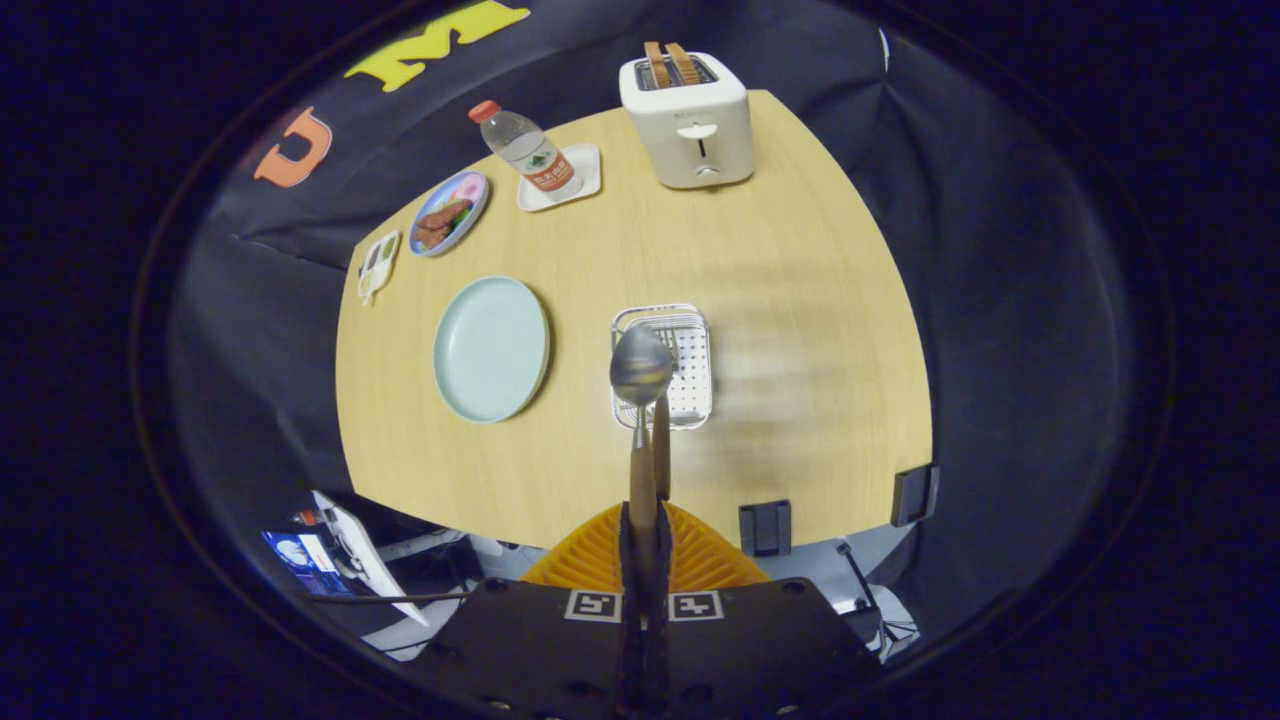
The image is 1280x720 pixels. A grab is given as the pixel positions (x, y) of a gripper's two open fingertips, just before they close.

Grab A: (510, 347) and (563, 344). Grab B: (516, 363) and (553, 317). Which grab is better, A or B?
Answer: A

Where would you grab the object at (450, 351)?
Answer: [[508, 344], [562, 336]]

